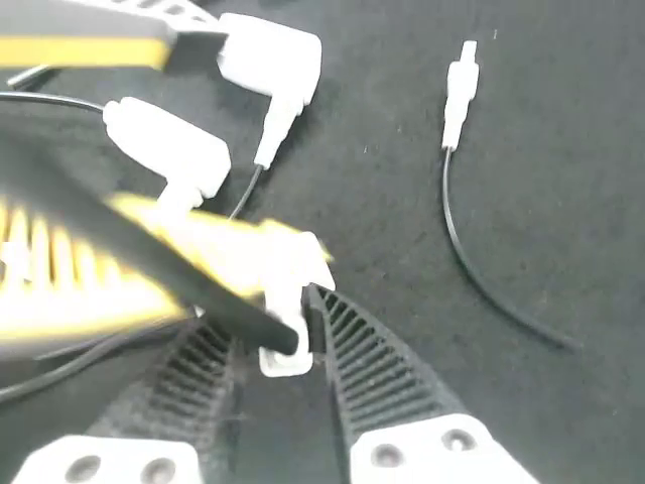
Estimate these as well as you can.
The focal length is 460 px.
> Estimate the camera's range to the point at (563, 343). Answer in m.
0.219m.
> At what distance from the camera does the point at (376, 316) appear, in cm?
21.2cm.
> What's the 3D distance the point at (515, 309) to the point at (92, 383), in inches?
7.6in.
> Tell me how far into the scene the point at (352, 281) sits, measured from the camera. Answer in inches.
8.5in.
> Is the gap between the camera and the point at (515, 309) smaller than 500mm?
Yep.
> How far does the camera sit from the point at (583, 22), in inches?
10.8in.
